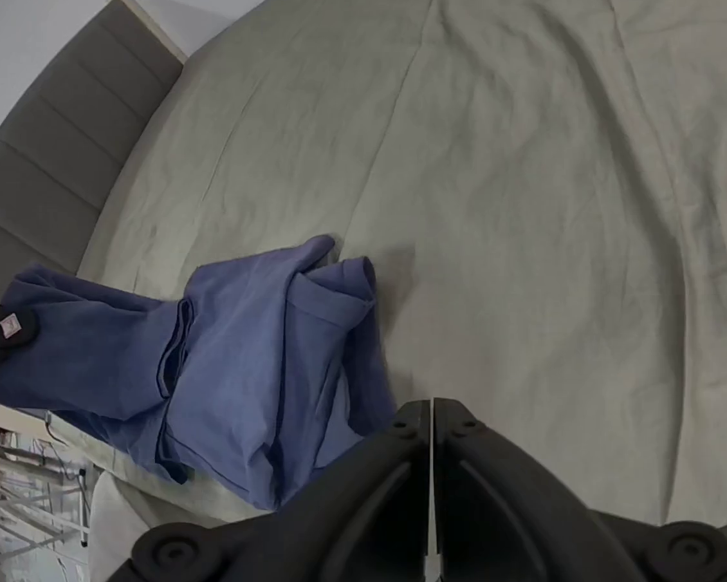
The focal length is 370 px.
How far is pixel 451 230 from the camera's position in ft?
0.76

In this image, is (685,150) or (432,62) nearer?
(685,150)

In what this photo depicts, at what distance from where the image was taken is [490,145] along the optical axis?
24.0 cm

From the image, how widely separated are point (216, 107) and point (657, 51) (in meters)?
0.63

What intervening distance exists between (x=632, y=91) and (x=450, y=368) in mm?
241

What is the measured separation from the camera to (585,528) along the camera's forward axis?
0.05 metres

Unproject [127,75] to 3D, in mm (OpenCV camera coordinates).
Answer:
(-719, -587, 808)

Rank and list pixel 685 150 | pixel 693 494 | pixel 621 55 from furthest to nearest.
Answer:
pixel 621 55, pixel 685 150, pixel 693 494

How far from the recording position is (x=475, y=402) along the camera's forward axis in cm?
18.7

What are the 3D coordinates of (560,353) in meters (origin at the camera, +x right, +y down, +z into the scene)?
(0.102, 0.035, 0.171)

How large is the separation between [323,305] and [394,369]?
0.06 meters

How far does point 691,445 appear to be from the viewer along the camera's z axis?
0.12 m

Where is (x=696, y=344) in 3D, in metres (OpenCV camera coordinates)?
(0.165, 0.033, 0.131)

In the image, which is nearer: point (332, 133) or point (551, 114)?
point (551, 114)

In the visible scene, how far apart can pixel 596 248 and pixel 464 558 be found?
17.5cm

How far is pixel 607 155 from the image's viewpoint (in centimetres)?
18.9

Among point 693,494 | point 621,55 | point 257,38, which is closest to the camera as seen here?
point 693,494

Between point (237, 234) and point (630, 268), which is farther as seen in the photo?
point (237, 234)

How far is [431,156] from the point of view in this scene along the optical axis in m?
0.27

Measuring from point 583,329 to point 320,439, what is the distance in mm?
160

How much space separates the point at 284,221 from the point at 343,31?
1.097 feet

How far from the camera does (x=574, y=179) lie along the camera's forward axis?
7.77 inches

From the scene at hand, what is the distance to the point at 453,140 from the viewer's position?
0.26m
